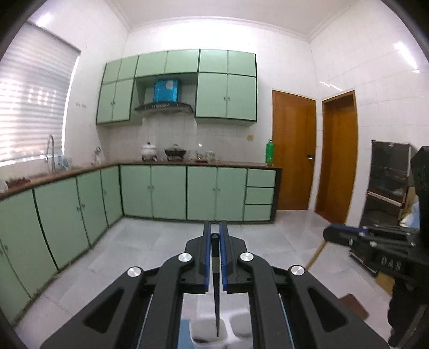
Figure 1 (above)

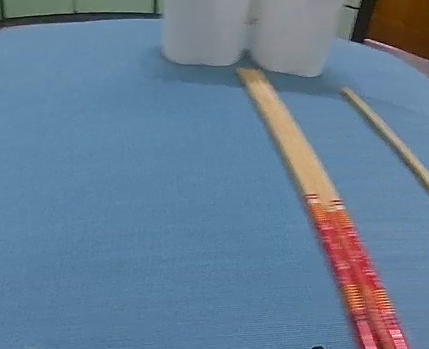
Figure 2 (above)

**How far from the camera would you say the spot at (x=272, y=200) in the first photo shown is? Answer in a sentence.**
Along the camera's viewing axis, the spot at (x=272, y=200) in the first photo shown is 2.04 m out.

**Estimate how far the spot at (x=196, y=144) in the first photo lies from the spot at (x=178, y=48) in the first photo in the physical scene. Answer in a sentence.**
The actual distance between the spot at (x=178, y=48) in the first photo and the spot at (x=196, y=144) in the first photo is close to 1.72 m.

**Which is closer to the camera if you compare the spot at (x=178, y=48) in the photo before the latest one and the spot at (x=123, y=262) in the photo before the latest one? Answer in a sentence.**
For the spot at (x=178, y=48) in the photo before the latest one versus the spot at (x=123, y=262) in the photo before the latest one, closer to the camera is the spot at (x=123, y=262) in the photo before the latest one.

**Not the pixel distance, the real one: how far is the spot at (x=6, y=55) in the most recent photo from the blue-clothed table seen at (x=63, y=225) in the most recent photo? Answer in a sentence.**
The actual distance between the spot at (x=6, y=55) in the most recent photo and the blue-clothed table seen at (x=63, y=225) in the most recent photo is close to 0.23 m.

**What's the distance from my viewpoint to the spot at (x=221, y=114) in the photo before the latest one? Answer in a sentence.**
Measured from the camera, the spot at (x=221, y=114) in the photo before the latest one is 1.91 m away.

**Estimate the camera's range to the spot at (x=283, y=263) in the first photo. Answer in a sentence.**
From where the picture was taken, the spot at (x=283, y=263) in the first photo is about 1.28 m away.

